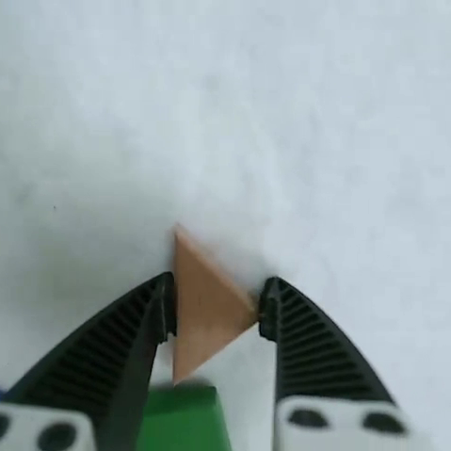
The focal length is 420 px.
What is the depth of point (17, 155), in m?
0.11
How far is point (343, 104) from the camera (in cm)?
9.9
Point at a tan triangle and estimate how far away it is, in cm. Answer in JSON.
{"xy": [215, 311], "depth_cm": 11.9}
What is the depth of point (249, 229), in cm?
11.2
